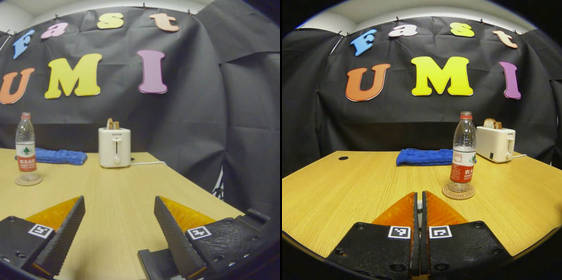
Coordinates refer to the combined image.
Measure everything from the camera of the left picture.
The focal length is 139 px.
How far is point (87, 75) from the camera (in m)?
0.710
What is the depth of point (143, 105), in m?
0.710
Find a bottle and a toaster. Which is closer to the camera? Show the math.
Bottle: at (25, 151), depth ≈ 32.8 cm
Toaster: at (114, 147), depth ≈ 52.2 cm
Depths: 32.8 < 52.2
Closer to the camera: bottle
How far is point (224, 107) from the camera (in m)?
0.612
